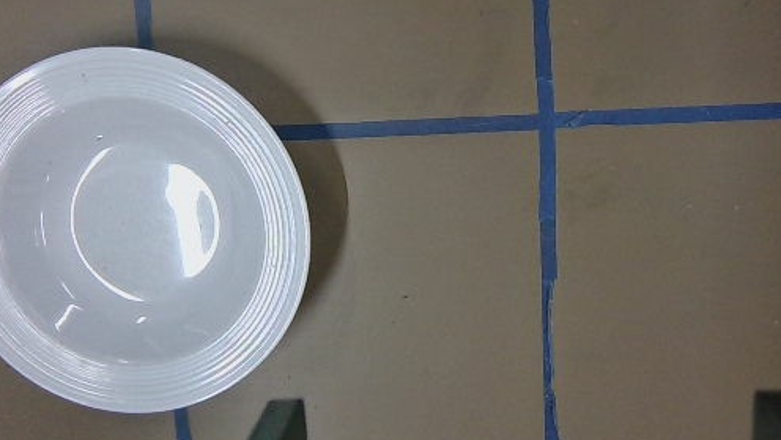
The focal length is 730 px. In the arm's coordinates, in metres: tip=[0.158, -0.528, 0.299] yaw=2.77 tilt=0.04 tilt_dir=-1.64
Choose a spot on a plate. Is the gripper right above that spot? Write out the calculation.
Plate: at (279, 226)
Spot straight below the gripper: (497, 204)
Gap right in the image ~ -0.130 m
Gap up in the image ~ -0.007 m
Image right, in the arm's axes = (cos(yaw), sin(yaw)) = (cos(2.77), sin(2.77)) = (-0.932, 0.363)
Image up, in the arm's axes = (-sin(yaw), cos(yaw)) = (-0.363, -0.932)
Move = gap right * image right + gap up * image up = -0.130 * (-0.932, 0.363) + (-0.007) * (-0.363, -0.932) = (0.124, -0.041) m
Target = tip + move = (0.158, -0.528) + (0.124, -0.041) = (0.282, -0.569) m
Distance to move = sqrt(0.124**2 + (-0.041)**2) = 0.131 m
Lined up (within 0.02 m)? 0.131 >= 0.02, so no
